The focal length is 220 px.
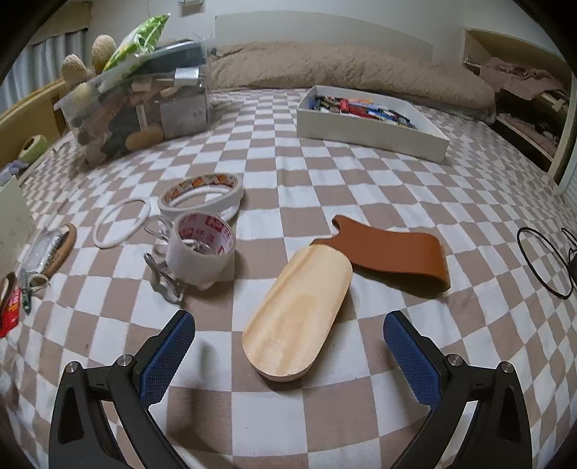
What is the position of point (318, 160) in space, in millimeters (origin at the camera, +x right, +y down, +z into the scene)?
(38, -117, 282)

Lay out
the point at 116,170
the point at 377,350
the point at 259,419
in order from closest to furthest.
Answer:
the point at 259,419
the point at 377,350
the point at 116,170

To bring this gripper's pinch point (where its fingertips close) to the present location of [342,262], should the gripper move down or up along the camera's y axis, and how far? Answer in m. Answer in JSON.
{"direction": "up", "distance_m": 0.028}

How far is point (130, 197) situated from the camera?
0.23 m

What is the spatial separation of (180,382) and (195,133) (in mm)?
432

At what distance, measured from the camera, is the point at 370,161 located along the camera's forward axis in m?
0.29

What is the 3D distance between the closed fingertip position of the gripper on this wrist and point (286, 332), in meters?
0.02

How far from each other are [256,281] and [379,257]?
0.291ft

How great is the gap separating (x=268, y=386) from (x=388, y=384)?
0.07 meters

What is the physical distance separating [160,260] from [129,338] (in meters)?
0.07

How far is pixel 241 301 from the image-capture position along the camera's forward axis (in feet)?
0.47

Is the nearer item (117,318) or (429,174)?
(117,318)

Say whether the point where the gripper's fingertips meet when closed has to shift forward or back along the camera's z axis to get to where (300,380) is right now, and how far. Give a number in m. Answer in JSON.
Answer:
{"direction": "back", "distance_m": 0.021}

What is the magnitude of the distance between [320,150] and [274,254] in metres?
0.21

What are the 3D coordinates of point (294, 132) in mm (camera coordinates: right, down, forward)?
(8, -205, 357)

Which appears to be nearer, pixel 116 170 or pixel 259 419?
pixel 259 419

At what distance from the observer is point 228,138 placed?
33.8 centimetres

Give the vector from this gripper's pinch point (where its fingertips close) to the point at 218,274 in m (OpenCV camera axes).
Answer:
(-0.050, -0.019, 0.018)

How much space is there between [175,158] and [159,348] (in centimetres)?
31.4

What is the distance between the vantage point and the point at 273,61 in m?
0.62

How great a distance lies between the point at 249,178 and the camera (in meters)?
0.24

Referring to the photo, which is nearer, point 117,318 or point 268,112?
point 117,318

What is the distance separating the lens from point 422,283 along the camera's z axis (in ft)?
0.49

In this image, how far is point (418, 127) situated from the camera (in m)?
0.40

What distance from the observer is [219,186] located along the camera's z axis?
8.94 inches

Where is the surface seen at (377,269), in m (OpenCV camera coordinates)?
(0.060, 0.015, 0.145)

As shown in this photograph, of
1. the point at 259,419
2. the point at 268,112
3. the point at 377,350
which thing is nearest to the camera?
the point at 259,419
